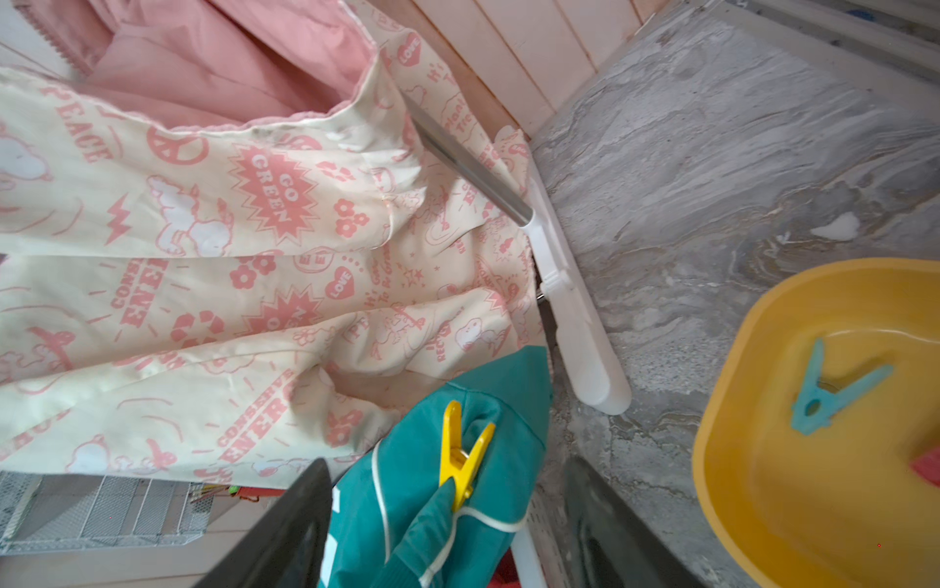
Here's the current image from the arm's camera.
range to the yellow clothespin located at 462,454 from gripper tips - 10.2 cm
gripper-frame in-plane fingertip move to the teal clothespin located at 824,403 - 22.4 cm to the right, then 5.8 cm down
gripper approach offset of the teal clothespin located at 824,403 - 8.8 cm
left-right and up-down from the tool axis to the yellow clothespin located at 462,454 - 0.5 cm to the right, then 7.6 cm down
